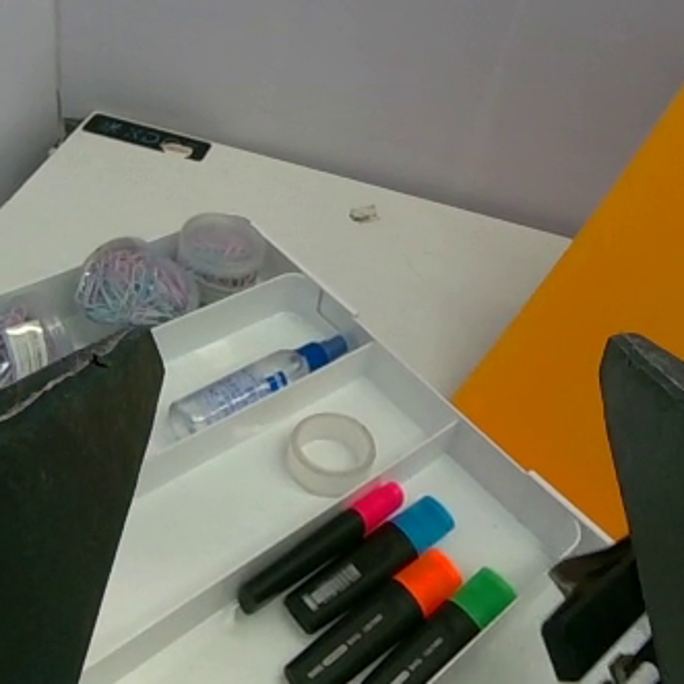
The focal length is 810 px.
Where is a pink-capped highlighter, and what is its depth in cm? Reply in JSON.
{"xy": [368, 513], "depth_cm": 44.8}
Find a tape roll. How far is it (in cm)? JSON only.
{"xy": [331, 468], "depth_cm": 49.0}
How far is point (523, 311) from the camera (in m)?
0.537
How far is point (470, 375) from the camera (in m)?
0.539
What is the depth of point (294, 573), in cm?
41.6
